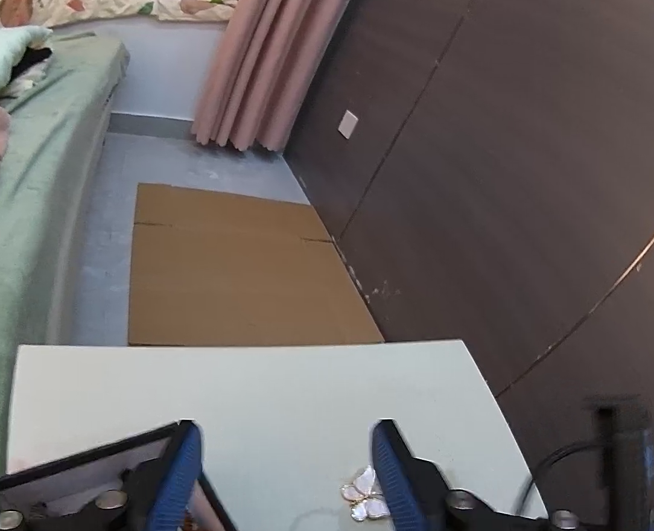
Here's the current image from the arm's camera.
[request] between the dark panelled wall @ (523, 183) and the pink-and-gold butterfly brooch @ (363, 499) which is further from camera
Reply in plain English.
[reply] The dark panelled wall lies farther out.
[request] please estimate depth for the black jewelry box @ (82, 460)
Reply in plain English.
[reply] Maybe 12.2 cm.
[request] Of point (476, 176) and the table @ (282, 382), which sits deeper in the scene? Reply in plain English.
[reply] My answer is point (476, 176).
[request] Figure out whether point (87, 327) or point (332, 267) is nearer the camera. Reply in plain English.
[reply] Point (87, 327) is closest.
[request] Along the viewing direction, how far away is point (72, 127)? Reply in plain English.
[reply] About 47.0 cm.
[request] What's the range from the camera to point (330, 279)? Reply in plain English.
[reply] Looks like 116.0 cm.
